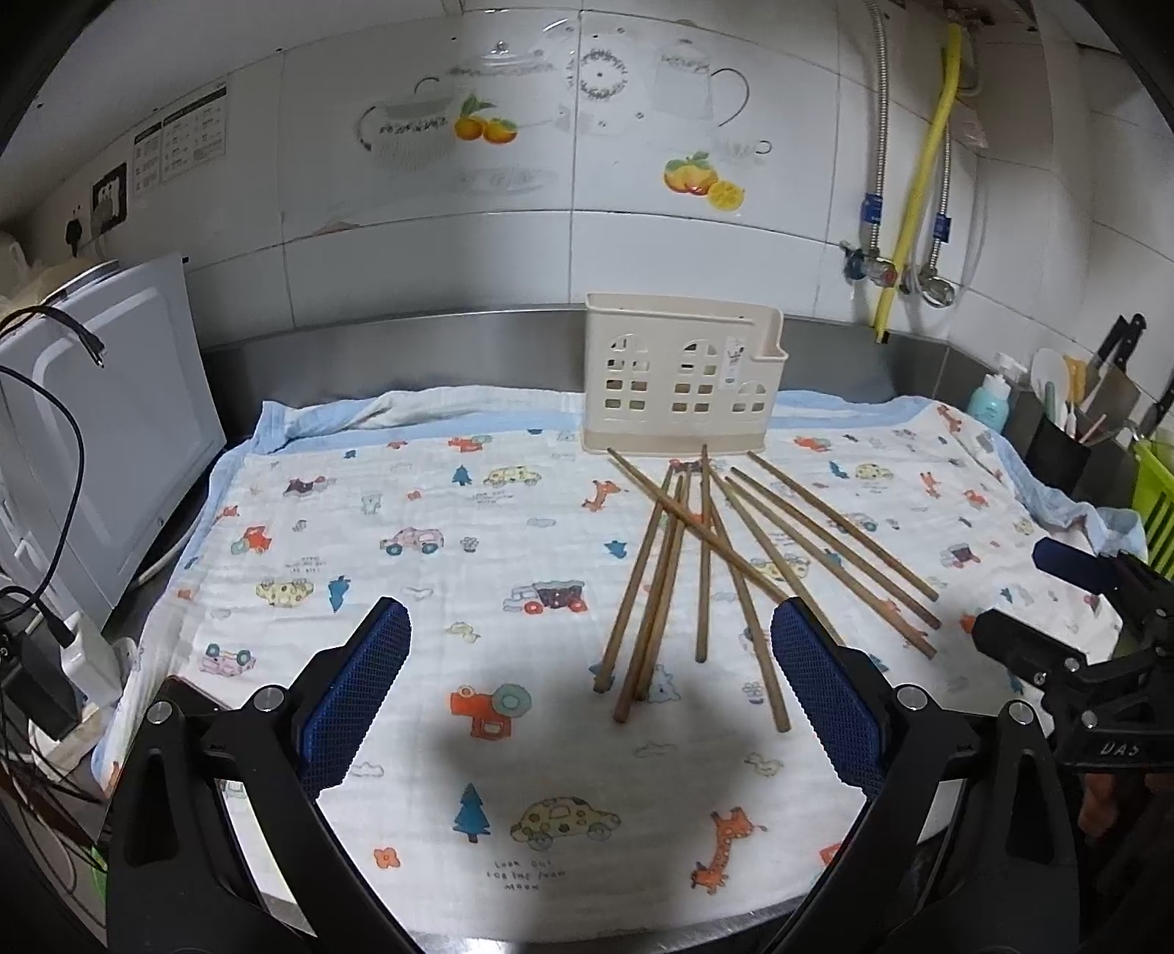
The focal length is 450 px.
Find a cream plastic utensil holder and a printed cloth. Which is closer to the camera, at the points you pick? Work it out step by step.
Cream plastic utensil holder: at (678, 374), depth ≈ 39.2 cm
Printed cloth: at (439, 557), depth ≈ 31.4 cm
Compare the depths: 31.4 < 39.2
Closer: printed cloth
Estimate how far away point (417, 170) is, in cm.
36.8
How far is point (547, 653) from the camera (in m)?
0.255
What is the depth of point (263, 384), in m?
0.433
